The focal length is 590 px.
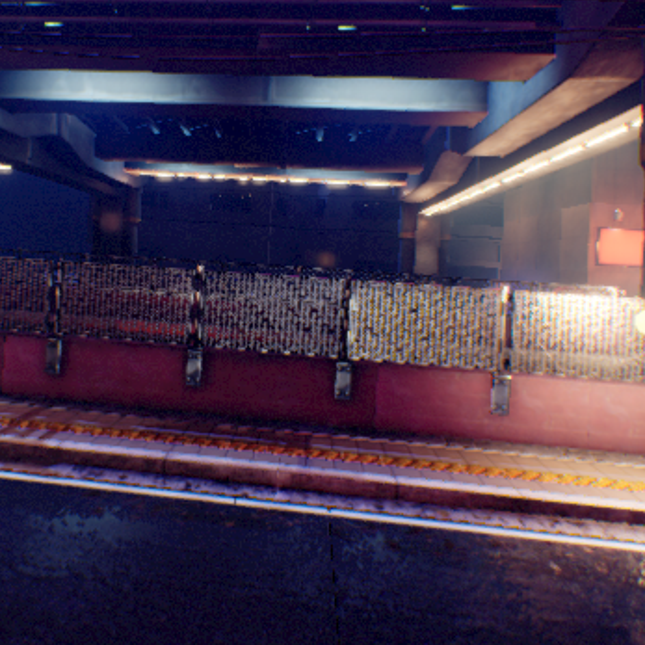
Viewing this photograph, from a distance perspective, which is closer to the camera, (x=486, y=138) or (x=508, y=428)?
(x=508, y=428)

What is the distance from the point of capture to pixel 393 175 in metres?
36.3

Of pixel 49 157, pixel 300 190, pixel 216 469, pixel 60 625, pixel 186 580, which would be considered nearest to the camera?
pixel 60 625

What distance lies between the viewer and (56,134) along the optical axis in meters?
25.6

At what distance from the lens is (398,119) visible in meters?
21.1

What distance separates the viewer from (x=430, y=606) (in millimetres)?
5263

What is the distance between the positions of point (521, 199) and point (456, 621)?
3426 cm

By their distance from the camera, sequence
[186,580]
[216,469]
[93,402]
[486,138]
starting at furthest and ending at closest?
1. [486,138]
2. [93,402]
3. [216,469]
4. [186,580]

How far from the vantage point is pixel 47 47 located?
14.2 meters

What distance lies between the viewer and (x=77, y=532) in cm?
564

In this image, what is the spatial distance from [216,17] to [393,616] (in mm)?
13916

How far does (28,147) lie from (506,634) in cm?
2772

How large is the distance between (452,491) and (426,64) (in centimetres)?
1167

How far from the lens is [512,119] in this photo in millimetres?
17517

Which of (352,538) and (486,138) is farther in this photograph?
(486,138)

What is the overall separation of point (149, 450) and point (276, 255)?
4639cm

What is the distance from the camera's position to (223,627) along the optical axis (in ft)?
15.0

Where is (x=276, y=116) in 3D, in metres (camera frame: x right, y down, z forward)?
(-1.75, -7.60, 20.99)

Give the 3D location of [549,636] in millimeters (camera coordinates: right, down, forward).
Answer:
(1621, 2284, 5103)

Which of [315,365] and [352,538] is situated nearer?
[352,538]

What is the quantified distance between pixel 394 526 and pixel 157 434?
11.1ft

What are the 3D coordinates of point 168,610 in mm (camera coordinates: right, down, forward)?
(-1196, 2132, 4669)

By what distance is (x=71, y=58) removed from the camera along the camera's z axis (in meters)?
15.0
